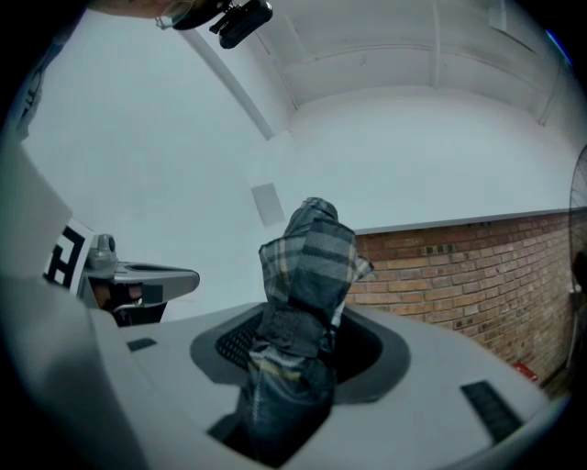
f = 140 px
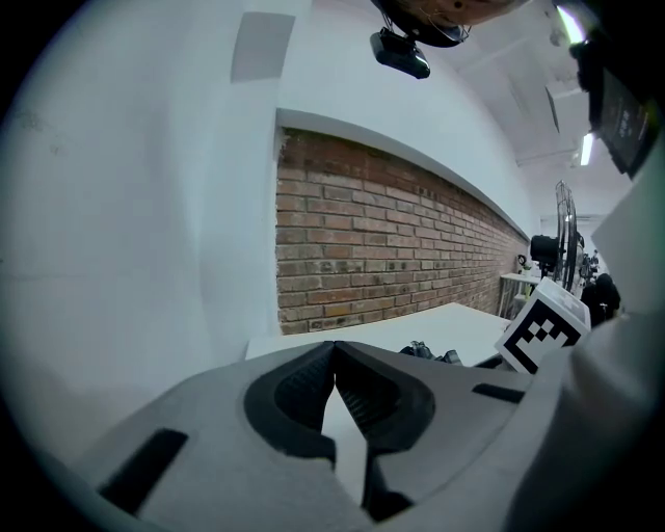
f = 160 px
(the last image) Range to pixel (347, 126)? 44.6 cm
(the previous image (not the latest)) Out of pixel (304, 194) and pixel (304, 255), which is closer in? pixel (304, 255)
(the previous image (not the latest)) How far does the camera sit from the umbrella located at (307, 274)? 7.9 cm
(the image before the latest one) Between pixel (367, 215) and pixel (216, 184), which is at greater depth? pixel (367, 215)
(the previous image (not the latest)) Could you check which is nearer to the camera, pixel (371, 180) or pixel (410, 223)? pixel (410, 223)
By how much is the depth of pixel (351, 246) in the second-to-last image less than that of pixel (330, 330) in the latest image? 32.1 cm
